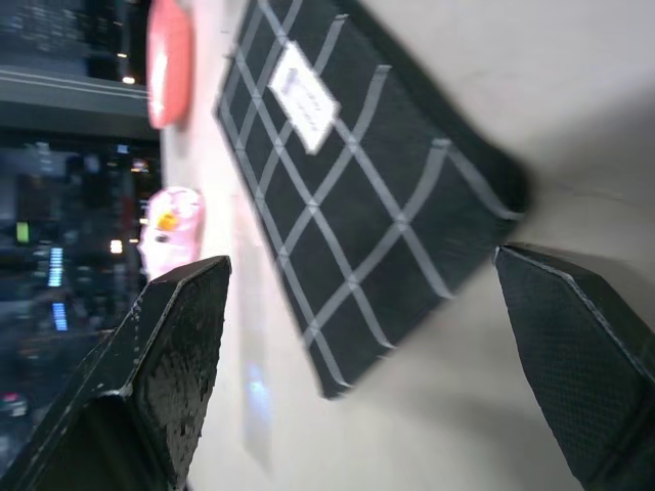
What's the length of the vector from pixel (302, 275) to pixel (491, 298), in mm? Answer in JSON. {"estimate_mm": 89}
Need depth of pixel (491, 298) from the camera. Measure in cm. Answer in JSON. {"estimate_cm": 10.5}
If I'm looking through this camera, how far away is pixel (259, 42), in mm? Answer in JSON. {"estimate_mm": 207}
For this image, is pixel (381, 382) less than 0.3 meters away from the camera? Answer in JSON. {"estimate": true}
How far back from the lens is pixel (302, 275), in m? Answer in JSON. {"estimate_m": 0.176}
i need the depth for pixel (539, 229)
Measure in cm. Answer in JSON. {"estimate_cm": 9.3}
